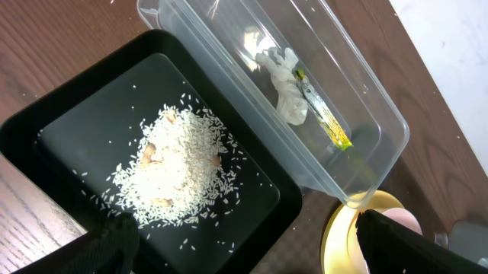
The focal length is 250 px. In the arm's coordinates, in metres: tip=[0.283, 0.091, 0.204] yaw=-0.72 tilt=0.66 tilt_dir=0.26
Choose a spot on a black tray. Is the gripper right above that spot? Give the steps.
Black tray: pixel (84, 115)
Spot straight below the gripper: (173, 179)
Error right in the image ≈ -0.093 m
Error up in the image ≈ 0.069 m
Image right, in the arm's axes = (cos(yaw), sin(yaw)) = (cos(-0.72), sin(-0.72)) = (0.752, -0.659)
Image up, in the arm's axes = (-sin(yaw), cos(yaw)) = (0.659, 0.752)
Move = error right × image right + error up × image up = -0.093 × (0.752, -0.659) + 0.069 × (0.659, 0.752) = (-0.024, 0.113) m
Target = tip + move = (0.283, 0.091) + (-0.024, 0.113) = (0.259, 0.204) m
Length of the move = √((-0.024)² + 0.113²) = 0.116 m
Lined up (within 0.02 m)? 0.116 ≥ 0.02, so no
